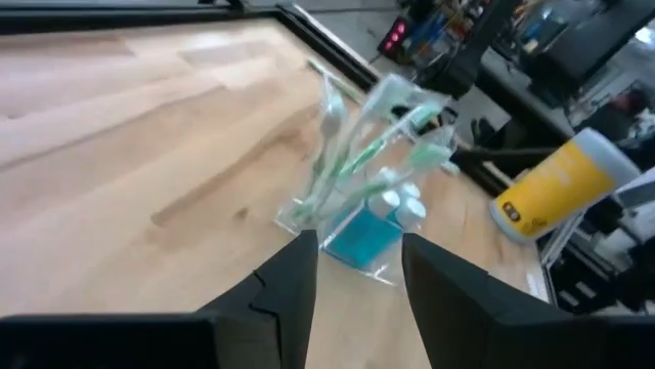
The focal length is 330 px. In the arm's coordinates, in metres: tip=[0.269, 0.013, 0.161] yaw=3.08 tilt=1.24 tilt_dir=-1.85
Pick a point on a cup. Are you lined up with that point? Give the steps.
Cup: pixel (358, 232)
Where the gripper would land, going straight down: below the image
Offset right in the image: about 0.089 m
Offset up in the image: about 0.128 m
Image right, in the arm's axes = (cos(yaw), sin(yaw)) = (cos(3.08), sin(3.08)) = (-0.998, 0.062)
Image up, in the arm's axes = (-sin(yaw), cos(yaw)) = (-0.062, -0.998)
Move = offset right * image right + offset up * image up = 0.089 * (-0.998, 0.062) + 0.128 * (-0.062, -0.998) = (-0.097, -0.122) m
Target = tip + move = (0.269, 0.013) + (-0.097, -0.122) = (0.172, -0.109) m
Distance to move = sqrt((-0.097)^2 + (-0.122)^2) = 0.156 m
Lined up (within 0.02 m)? 0.156 >= 0.02, so no
